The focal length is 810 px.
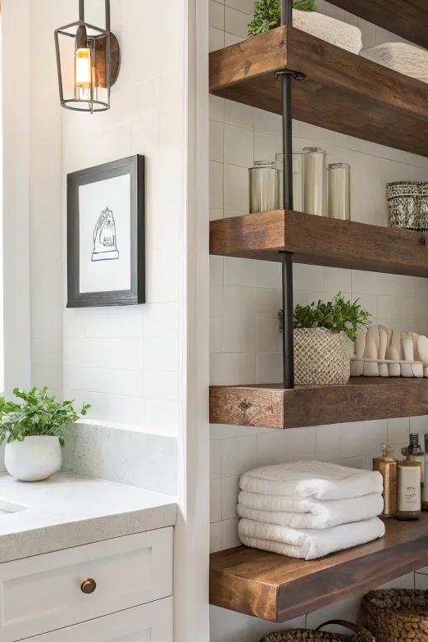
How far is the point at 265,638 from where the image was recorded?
2.04 metres

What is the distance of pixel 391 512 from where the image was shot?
89.1 inches

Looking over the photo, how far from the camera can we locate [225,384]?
6.40 ft

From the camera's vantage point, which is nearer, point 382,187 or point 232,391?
point 232,391

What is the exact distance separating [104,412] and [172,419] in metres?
0.28

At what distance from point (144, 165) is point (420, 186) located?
0.94m

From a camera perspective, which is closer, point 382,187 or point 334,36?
point 334,36

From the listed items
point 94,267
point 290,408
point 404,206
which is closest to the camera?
point 290,408

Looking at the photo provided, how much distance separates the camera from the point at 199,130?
6.09 feet

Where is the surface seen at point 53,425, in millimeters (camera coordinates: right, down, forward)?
(-394, 257, 1978)

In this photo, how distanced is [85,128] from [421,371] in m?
1.12

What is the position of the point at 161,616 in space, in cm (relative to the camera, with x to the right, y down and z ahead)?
(-11, 64, 172)

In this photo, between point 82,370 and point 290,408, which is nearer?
point 290,408

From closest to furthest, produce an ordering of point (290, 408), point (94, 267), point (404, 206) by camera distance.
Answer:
point (290, 408)
point (94, 267)
point (404, 206)

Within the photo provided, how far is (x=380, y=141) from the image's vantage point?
8.05 feet

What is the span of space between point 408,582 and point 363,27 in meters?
1.80

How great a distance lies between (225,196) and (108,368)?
519 mm

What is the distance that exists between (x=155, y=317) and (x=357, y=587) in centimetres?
78

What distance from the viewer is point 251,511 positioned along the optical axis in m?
1.94

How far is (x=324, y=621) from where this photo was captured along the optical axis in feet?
7.51

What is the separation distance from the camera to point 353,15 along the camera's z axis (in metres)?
2.42

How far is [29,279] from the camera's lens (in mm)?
2148

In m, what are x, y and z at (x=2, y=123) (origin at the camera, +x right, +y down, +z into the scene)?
(-0.54, -0.51, 2.10)
